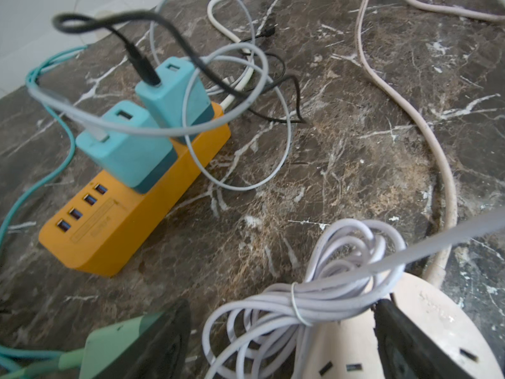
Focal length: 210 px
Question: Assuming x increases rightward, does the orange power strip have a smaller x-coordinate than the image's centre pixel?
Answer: Yes.

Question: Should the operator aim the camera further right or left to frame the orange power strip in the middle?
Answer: Left.

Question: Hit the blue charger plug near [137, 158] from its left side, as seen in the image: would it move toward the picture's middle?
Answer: Yes.

